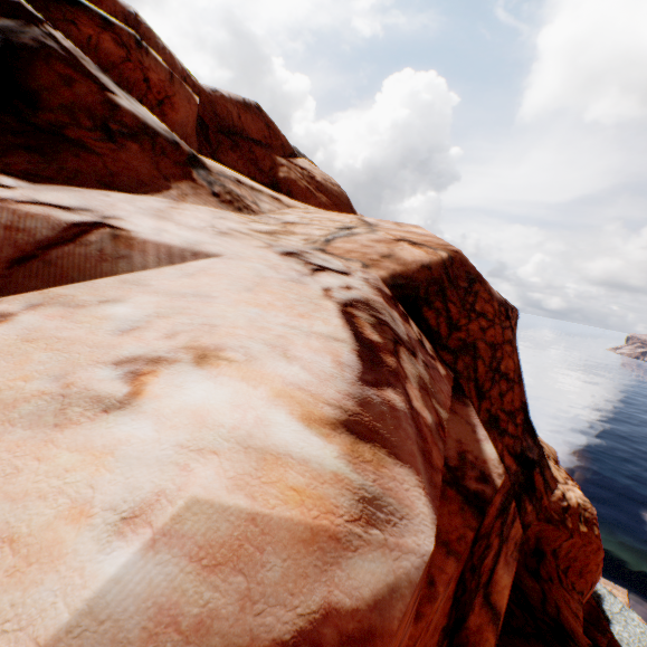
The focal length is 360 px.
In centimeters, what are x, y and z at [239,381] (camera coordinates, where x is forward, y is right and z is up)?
(253, -60, -42)

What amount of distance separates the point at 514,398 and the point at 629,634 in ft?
107

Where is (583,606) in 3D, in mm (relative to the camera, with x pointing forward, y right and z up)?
(22009, 16209, -17637)

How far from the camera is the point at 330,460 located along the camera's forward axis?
2142mm

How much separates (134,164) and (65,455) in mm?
7113

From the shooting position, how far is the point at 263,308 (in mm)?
3811

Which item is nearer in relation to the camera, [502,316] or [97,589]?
[97,589]

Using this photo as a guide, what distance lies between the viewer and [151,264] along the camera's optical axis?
15.7 feet

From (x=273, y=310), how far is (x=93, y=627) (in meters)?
2.90

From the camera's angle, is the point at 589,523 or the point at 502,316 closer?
the point at 502,316

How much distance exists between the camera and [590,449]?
5967 centimetres

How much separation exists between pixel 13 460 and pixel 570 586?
1642 cm

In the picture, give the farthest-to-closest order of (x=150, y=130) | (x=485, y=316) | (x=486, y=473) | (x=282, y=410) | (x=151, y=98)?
(x=151, y=98) > (x=150, y=130) > (x=485, y=316) > (x=486, y=473) > (x=282, y=410)

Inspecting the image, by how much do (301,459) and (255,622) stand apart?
0.79 meters

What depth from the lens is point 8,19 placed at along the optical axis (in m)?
7.05

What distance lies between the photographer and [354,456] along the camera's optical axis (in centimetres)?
225

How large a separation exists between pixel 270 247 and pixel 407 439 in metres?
4.58

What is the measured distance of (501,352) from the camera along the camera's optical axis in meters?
7.20

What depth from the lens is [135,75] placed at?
11.0 metres

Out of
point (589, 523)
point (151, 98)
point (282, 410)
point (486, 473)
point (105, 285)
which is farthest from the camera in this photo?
point (589, 523)

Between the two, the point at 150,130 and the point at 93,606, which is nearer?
the point at 93,606

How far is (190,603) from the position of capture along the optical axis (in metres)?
1.38

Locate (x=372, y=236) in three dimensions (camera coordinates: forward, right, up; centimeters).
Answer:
(800, 108, 191)
